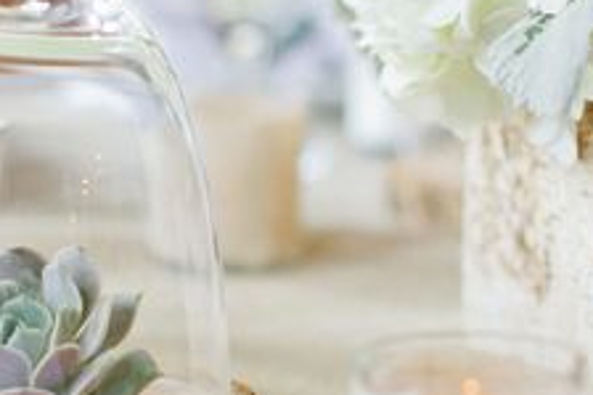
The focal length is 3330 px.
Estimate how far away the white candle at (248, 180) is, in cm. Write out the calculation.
Edge pixels: (245, 91), (245, 270)
Actual size ~ 6.2 cm
Apparent size = 270 - 91 = 179 px
Depth = focal length * actual size / apparent size = 3330 * 6.2 / 179 = 115.3 cm
